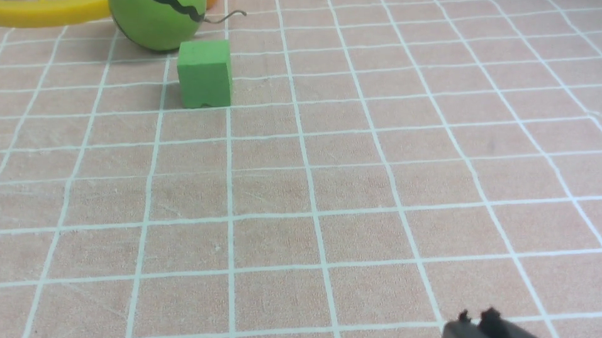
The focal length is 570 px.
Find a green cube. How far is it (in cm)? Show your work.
Position in the image: (204, 55)
Edge pixels: (203, 41), (206, 105)
Size in the image = sqrt((206 - 203)^2 + (105 - 41)^2) = 64 px
Physical size ≈ 4.4 cm
Depth = focal length * physical size / size in the image = 570 * 4.4 / 64 = 39.2 cm
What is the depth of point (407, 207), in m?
0.32
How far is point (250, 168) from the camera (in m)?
0.35
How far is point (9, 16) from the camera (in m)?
0.51
